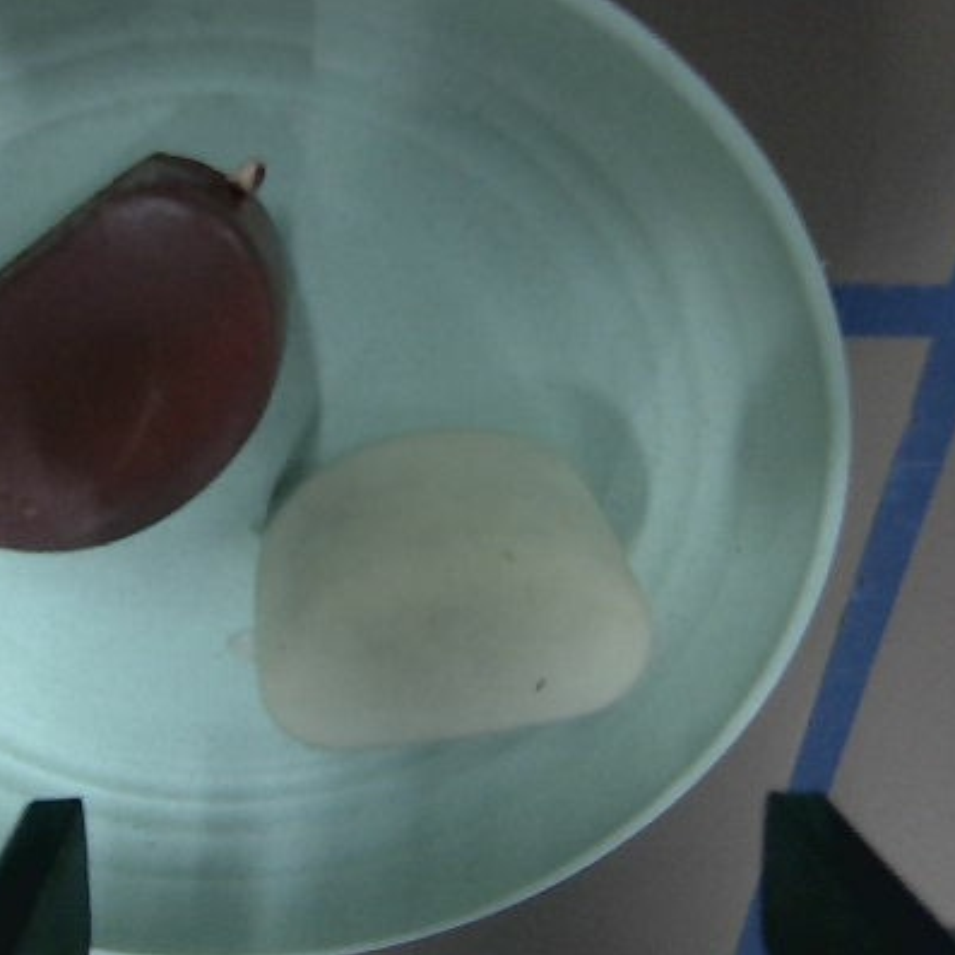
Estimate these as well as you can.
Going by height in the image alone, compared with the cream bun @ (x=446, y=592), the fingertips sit lower.
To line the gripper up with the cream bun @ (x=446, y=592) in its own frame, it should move 0.4 cm to the right and 3.2 cm up.
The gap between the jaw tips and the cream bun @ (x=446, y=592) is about 3.3 cm.
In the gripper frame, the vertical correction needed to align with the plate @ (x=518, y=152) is 9.7 cm up.
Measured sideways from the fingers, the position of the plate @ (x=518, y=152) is 1.6 cm to the right.
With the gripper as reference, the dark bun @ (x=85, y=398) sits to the left.
